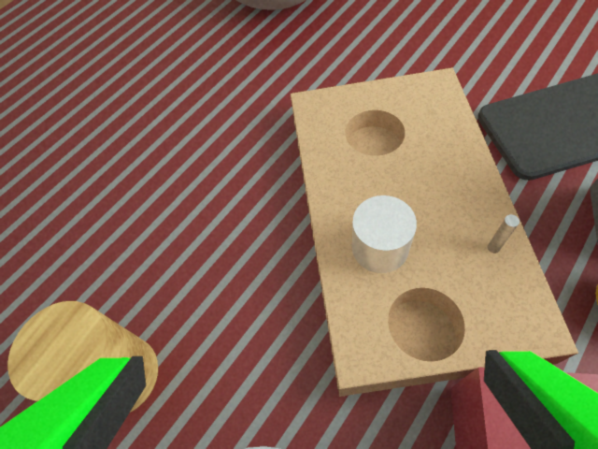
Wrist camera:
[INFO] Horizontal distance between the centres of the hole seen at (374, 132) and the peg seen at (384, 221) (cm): 9
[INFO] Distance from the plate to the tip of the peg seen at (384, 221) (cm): 3
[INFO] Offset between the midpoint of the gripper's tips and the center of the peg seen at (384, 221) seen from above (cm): 10
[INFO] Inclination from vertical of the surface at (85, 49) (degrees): 90
